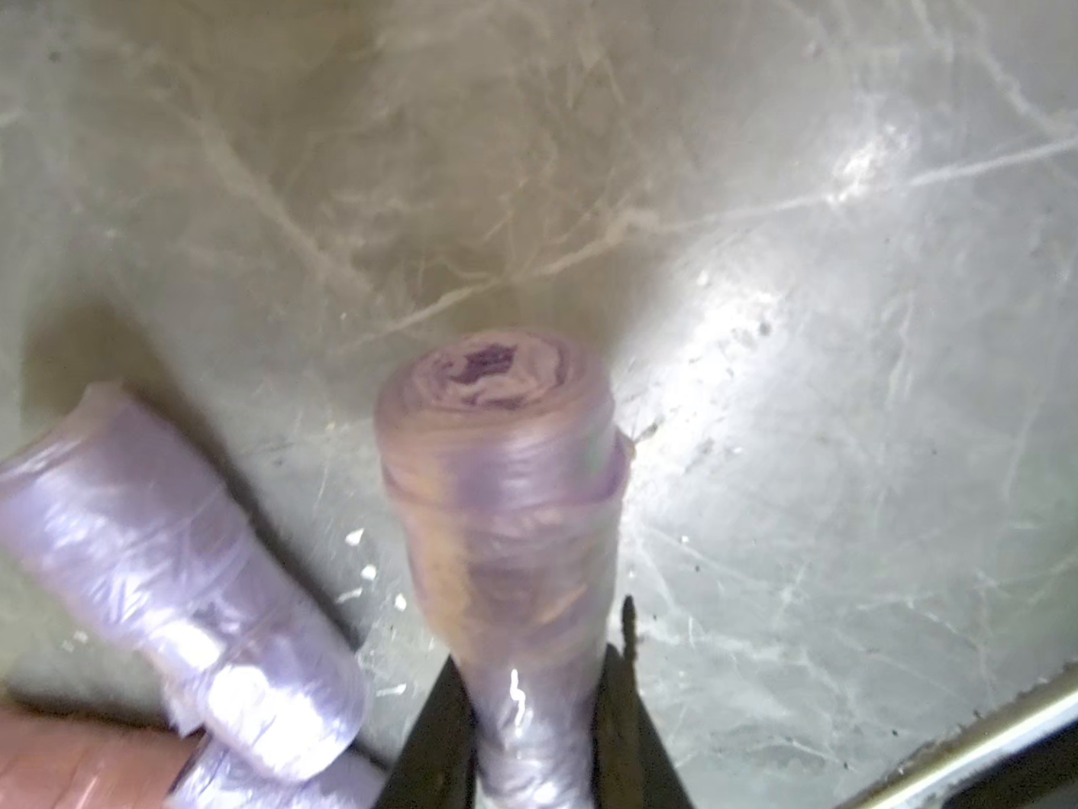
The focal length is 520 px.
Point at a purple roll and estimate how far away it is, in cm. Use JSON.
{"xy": [113, 510], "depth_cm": 11.2}
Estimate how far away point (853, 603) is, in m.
0.138
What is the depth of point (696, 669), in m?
0.155
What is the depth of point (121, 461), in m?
0.113
